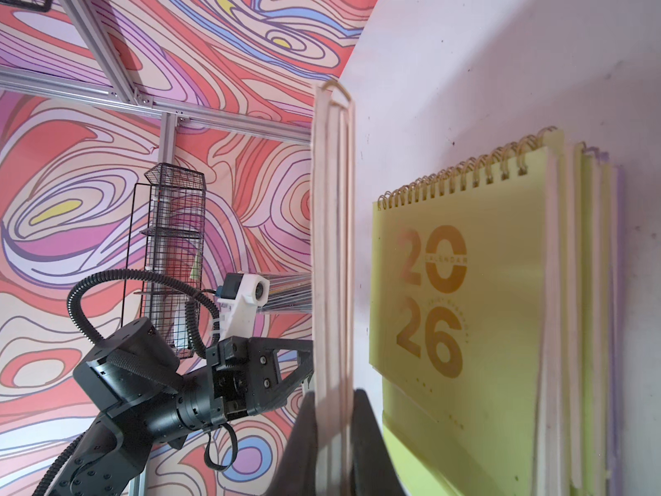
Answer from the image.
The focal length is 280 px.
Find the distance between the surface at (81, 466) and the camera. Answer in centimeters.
~27.0 centimeters
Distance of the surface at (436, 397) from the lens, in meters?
~0.164 meters
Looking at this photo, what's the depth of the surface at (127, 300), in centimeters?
~64.6 centimeters
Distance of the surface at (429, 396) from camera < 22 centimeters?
yes
